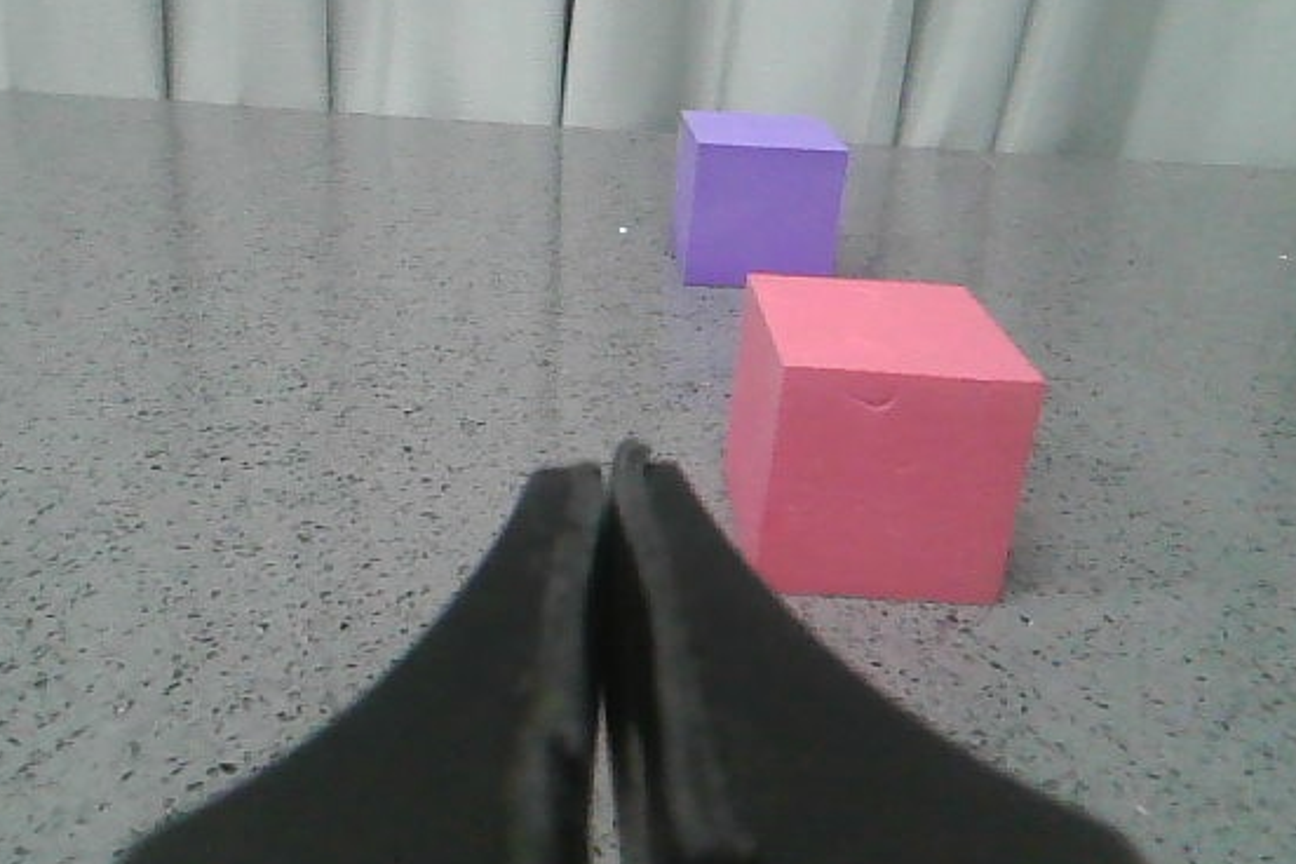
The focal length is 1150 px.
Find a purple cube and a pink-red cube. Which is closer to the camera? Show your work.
Purple cube: pixel (759, 179), depth ≈ 45.9 cm
Pink-red cube: pixel (886, 402), depth ≈ 26.4 cm
Comparison: 26.4 < 45.9
Closer: pink-red cube
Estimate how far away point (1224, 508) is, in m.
0.336
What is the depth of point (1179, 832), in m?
0.221
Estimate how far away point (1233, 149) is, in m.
0.727
